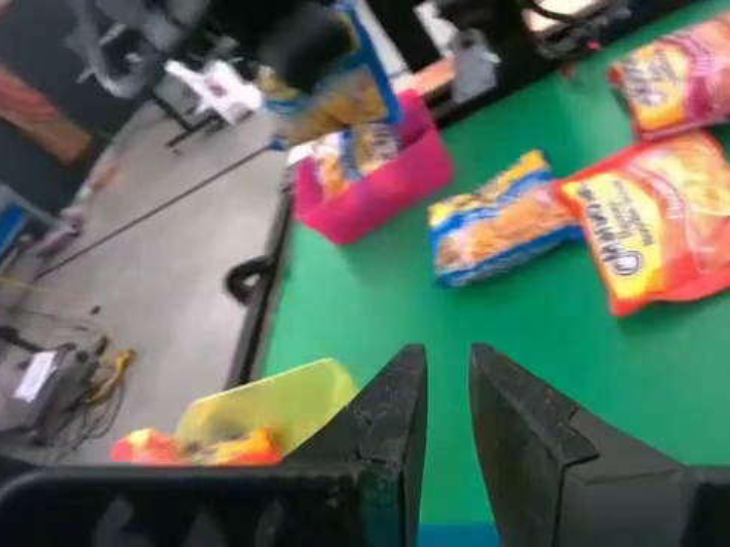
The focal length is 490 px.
Operator: Tell me the distance from the viewpoint to pixel <154, 178>. Measure in m.
Robot: It's 4.44 m away.
Operator: How far is pixel <178, 123> from me, looking through this camera in m?
Robot: Pixel <178, 123> sits about 4.49 m away.
Operator: Tell me how far into the scene pixel <250, 236> sits, measured from the camera. Measure in m.
Robot: 2.80 m, roughly.
